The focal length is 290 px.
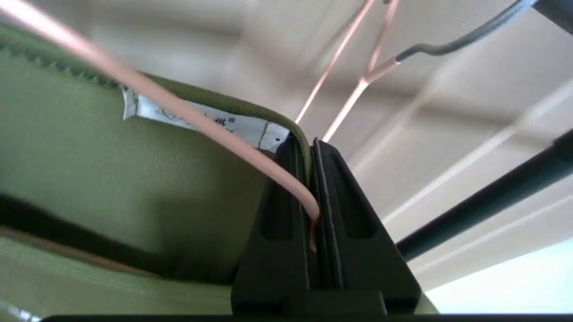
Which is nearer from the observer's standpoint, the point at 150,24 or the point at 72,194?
the point at 72,194

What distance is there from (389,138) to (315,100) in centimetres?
14.8

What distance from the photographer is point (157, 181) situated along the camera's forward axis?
0.16m

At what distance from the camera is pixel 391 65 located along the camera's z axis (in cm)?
32.5

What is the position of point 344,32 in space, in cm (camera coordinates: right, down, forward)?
(5.9, -13.2, 29.6)

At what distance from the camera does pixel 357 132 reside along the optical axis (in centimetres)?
42.5

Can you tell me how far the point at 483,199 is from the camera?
0.606ft

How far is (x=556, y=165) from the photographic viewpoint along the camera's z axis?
0.14 meters

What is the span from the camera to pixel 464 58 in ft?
1.15

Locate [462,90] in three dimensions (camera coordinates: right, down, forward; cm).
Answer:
(23.6, -9.7, 39.0)

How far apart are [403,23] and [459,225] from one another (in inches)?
8.12

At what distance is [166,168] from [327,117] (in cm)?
26.9

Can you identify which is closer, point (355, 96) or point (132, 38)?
point (132, 38)

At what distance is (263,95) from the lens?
0.35m

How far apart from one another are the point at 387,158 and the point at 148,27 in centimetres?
38.4

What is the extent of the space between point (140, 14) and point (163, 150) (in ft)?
0.47

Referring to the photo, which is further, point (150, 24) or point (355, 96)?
point (355, 96)

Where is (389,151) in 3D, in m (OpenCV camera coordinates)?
(0.165, -0.018, 0.470)

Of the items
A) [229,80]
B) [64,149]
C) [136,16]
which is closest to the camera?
[64,149]

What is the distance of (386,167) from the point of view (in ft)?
1.64

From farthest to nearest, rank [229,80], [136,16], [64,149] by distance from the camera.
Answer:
[229,80] > [136,16] > [64,149]

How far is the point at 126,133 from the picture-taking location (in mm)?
154

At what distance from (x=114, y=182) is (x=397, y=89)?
1.094ft
